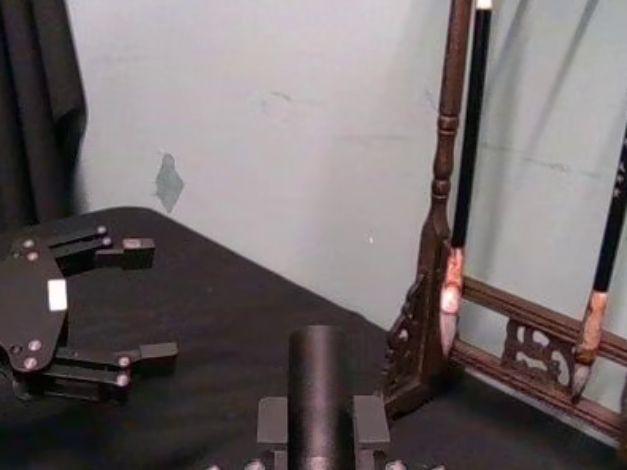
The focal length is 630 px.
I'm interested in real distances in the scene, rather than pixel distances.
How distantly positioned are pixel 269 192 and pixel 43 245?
1.038 ft

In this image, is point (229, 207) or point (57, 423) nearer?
point (57, 423)

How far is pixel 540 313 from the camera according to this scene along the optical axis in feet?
1.175

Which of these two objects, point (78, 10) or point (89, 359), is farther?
point (78, 10)

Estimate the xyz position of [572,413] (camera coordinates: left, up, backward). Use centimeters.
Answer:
(-14.5, -10.0, -35.8)

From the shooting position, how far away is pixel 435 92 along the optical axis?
17.71 inches

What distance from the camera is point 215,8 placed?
24.24 inches

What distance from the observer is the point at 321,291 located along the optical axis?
23.50 inches

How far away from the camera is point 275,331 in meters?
0.535

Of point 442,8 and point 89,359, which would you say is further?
point 442,8

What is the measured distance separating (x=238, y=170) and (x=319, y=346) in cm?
50.8

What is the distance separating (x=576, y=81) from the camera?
372 mm

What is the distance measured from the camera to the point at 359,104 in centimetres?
50.7

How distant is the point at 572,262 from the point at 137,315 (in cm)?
36.1

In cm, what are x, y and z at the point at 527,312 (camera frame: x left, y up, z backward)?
(-12.3, -4.4, -36.5)

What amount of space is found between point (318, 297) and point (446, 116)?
0.891ft

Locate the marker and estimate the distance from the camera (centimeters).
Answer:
(316, 446), 14.8 centimeters

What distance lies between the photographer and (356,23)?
0.486 meters
